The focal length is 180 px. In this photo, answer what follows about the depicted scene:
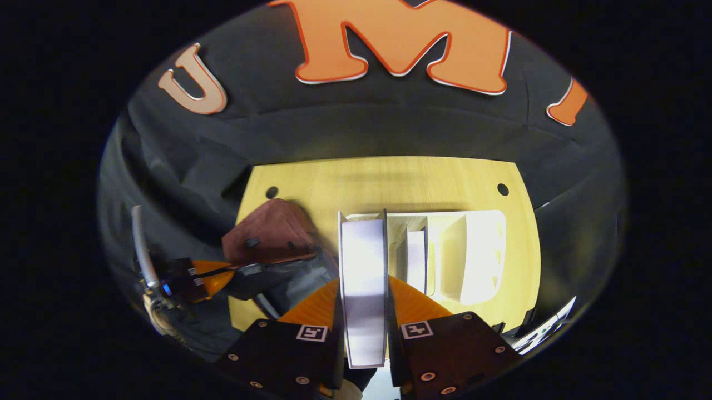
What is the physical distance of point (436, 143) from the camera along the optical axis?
0.447 meters

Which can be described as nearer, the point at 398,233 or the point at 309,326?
the point at 309,326

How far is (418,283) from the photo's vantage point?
0.784ft

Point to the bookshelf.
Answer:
(478, 250)

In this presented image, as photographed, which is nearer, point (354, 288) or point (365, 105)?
point (354, 288)

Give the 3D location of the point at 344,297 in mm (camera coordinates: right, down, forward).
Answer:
(-9, 76, 113)

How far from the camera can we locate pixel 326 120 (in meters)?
0.363

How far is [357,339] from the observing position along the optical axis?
0.101 meters

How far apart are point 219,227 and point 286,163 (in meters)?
0.446

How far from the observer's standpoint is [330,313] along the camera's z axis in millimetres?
89

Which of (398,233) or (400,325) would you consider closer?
(400,325)

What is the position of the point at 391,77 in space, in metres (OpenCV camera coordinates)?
(0.060, -0.246, 0.224)

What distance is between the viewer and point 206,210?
52.8 centimetres

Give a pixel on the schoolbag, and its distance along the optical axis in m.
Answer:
(272, 233), 0.412 m

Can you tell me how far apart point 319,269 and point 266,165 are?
53.3cm

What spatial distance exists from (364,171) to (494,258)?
48.7 centimetres

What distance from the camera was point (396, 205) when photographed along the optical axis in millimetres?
536

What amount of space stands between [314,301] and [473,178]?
0.654 m

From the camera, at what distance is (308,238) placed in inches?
15.35
